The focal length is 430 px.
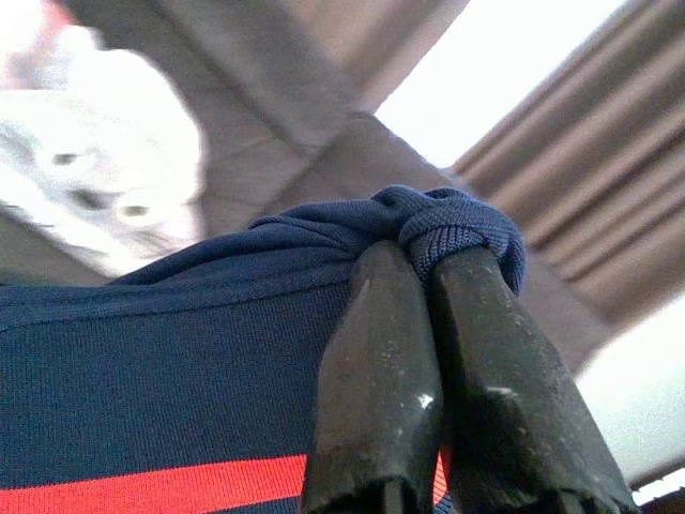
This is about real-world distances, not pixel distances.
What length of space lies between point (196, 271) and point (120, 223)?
0.620m

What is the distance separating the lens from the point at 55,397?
10.2 cm

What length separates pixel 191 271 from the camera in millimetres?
114

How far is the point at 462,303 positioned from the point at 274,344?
0.054 m

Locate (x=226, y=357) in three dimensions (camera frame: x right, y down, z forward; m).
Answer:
(-0.028, 0.025, 0.104)

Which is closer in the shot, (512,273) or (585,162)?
(512,273)

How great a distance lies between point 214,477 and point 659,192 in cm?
121.0

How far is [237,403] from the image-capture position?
0.102 metres

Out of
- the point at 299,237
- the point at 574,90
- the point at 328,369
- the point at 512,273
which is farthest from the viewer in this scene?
the point at 574,90

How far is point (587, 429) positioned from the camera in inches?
2.27

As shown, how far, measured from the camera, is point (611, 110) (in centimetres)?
96.5

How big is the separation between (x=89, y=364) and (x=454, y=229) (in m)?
0.090

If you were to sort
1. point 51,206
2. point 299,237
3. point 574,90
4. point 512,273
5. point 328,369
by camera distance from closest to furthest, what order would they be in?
point 328,369 → point 512,273 → point 299,237 → point 51,206 → point 574,90

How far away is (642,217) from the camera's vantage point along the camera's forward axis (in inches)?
41.12

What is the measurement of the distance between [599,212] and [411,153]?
0.490 meters

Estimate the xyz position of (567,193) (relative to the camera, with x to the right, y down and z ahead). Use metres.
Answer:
(0.544, -0.143, 1.054)

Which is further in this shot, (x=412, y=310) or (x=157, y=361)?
(x=157, y=361)

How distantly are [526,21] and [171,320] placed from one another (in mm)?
1060

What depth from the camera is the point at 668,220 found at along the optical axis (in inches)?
40.77

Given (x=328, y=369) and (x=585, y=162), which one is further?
(x=585, y=162)

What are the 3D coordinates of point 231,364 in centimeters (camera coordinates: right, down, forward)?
(-2.7, 2.7, 10.4)

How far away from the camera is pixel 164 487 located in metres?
0.099

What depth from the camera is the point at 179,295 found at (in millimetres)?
109
